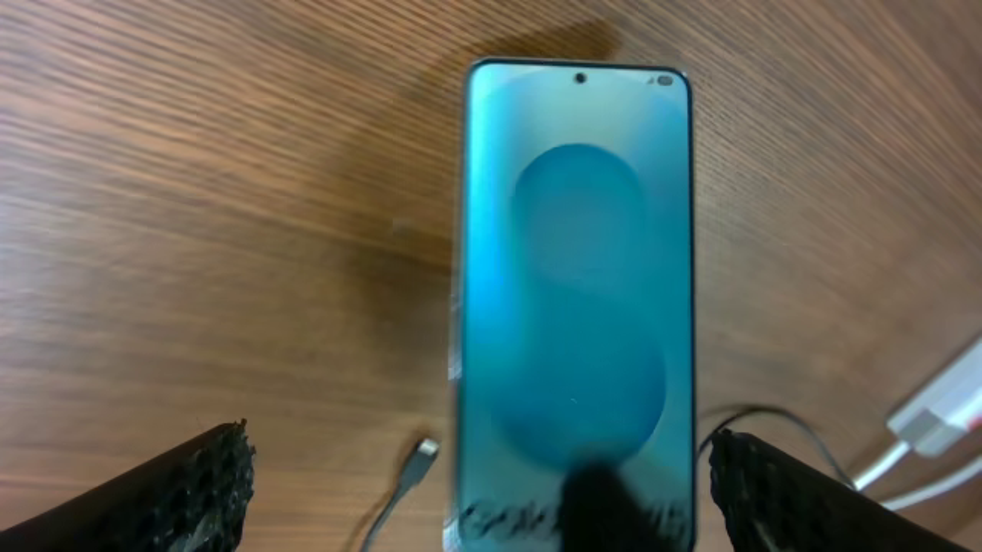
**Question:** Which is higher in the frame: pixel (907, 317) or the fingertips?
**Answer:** Pixel (907, 317) is higher in the frame.

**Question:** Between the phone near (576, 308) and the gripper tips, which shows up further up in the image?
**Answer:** In the image, the phone near (576, 308) appears further up.

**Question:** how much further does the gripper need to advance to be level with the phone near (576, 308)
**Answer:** Still 0.043 m.

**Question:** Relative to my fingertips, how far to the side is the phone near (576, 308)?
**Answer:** Probably 0.023 m to the right.

